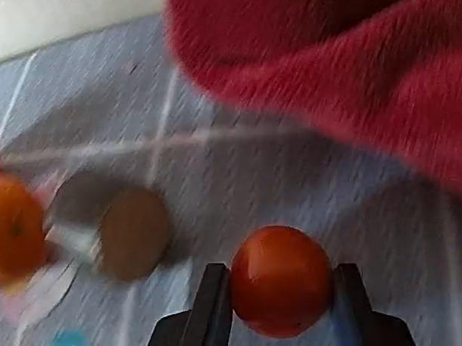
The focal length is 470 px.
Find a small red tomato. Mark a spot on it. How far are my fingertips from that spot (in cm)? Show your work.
Where the fingertips would meet: at (283, 281), depth ~ 12.9 cm
Small red tomato: at (279, 268), depth ~ 10.9 cm
Ahead = object depth - fingertip depth = 10.9 - 12.9 = -2.0 cm
Right of the fingertips ~ -0.1 cm
Down from the fingertips ~ -0.9 cm
Total distance = sqrt(ahead**2 + right**2 + down**2) = sqrt((-2.0)**2 + (-0.1)**2 + (-0.9)**2) = 2.2 cm
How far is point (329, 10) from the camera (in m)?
0.12
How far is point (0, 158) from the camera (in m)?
0.21
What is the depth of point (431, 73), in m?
0.12
